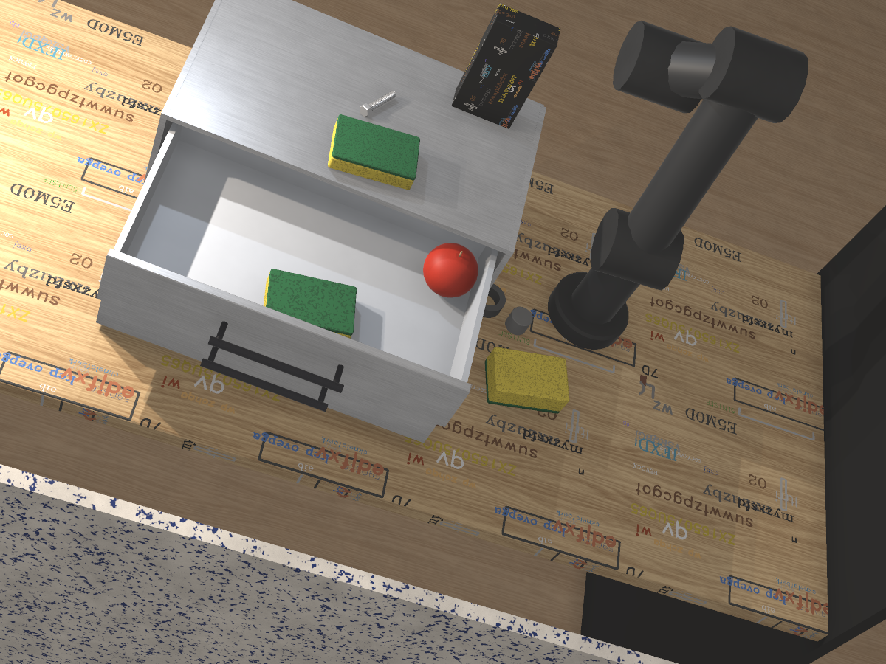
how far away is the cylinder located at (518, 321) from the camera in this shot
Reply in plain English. The range from the camera to the cylinder located at (518, 321) is 1.92 metres.
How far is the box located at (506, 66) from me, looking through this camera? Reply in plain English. The range from the camera to the box located at (506, 66) is 1.76 metres.
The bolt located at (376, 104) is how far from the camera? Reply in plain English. The bolt located at (376, 104) lies at roughly 1.77 metres from the camera.
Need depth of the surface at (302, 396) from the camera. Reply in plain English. From the viewpoint of this photo, the surface at (302, 396) is 1.70 metres away.
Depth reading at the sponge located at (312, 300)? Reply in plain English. Seen from the camera, the sponge located at (312, 300) lies at a depth of 1.68 metres.
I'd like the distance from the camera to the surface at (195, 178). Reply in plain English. Judging by eye, the surface at (195, 178) is 1.75 metres from the camera.
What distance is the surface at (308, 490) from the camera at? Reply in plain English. From the lens, the surface at (308, 490) is about 2.73 metres away.
